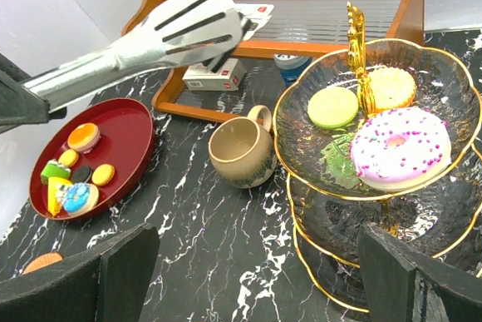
Q: If a point cloud filter discards everything beyond a cutoff distance, which of the pink donut near (x=401, y=146) or the tan mug near (x=243, y=129) could survive while the other is cut?
A: The pink donut.
Q: With two side-by-side cameras at this spot, which would have the bigger pixel offset between views: the tan mug near (x=243, y=129) or the pink donut near (x=401, y=146)?
A: The pink donut.
Q: Which way could the green round sweet near (x=333, y=106) slide in the image and risk hitting the tan mug near (x=243, y=129), left or right?
A: Left.
Q: If the gripper must move away from the green round sweet near (x=333, y=106), should it shift left or right in this view?
A: Left.
Q: To guide a person at the camera from the pink donut near (x=401, y=146) to the tan mug near (x=243, y=129), do I say go left or right?
A: Left.
Q: Swinging the camera to the right, is the pink donut near (x=401, y=146) lost from view earlier or later than the middle of the current shot?
A: Later.
